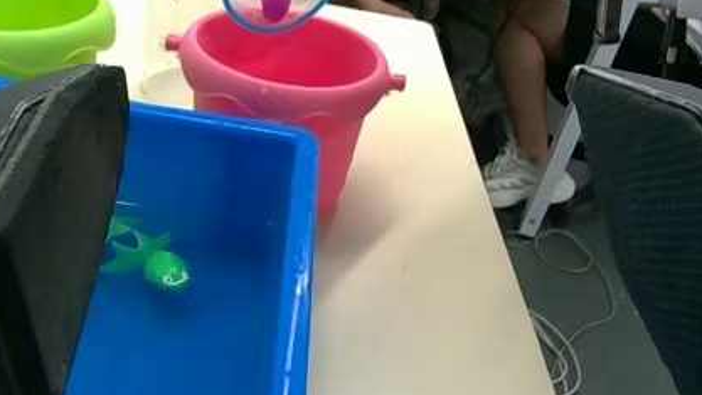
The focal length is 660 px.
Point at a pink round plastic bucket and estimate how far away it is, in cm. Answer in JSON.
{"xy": [261, 84], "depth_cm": 31.0}
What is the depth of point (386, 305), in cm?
32.6
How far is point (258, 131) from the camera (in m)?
0.29
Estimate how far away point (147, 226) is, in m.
0.31
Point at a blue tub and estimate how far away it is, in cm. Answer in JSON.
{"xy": [187, 382], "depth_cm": 24.7}
